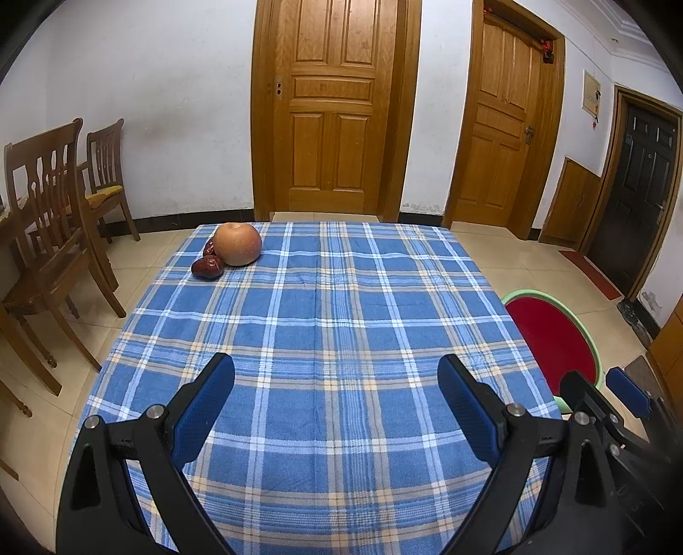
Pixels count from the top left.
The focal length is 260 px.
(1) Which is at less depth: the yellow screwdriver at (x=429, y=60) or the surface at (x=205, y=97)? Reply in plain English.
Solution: There isn't a yellow screwdriver in this view.
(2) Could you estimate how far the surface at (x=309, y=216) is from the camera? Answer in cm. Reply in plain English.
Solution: Estimated at 184.2 centimeters.
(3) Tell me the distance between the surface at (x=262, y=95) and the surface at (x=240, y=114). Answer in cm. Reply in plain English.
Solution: 17.7 centimeters or so.
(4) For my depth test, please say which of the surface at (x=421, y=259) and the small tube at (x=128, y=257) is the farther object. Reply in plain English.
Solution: I don't see any small tube in this image.
